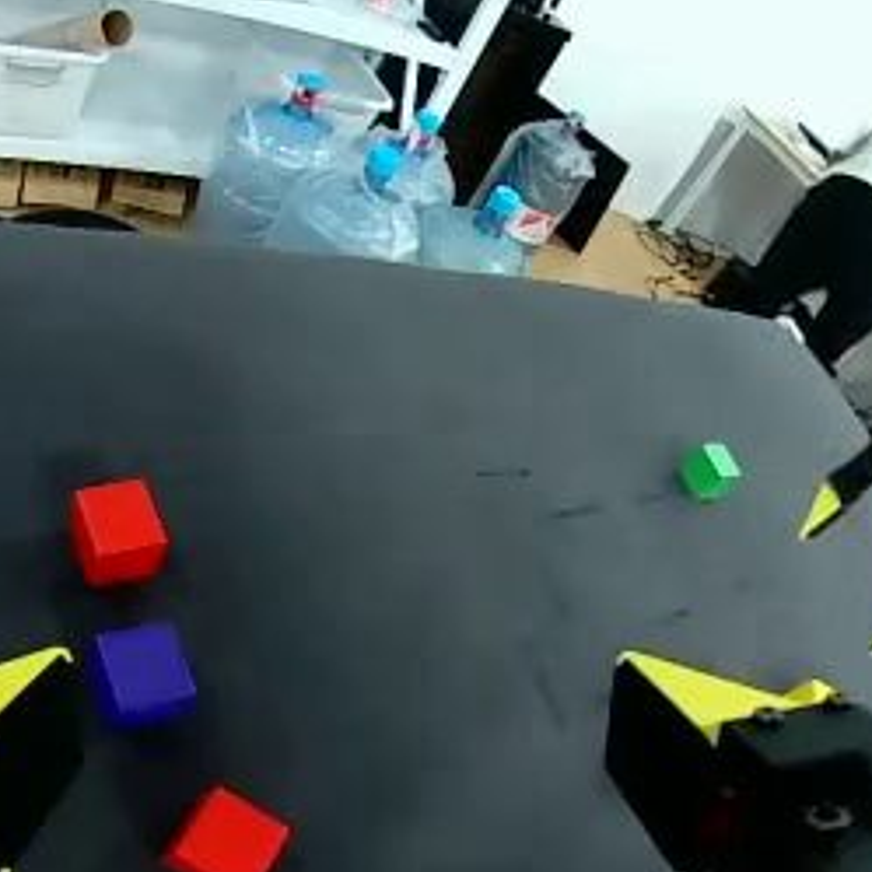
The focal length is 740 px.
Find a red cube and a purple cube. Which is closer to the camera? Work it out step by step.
Red cube: at (117, 534), depth ≈ 27.2 cm
Purple cube: at (141, 677), depth ≈ 23.7 cm
Comparison: 23.7 < 27.2
Closer to the camera: purple cube
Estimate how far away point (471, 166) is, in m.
2.023
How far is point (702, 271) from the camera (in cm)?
288.1
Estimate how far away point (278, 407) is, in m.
0.390
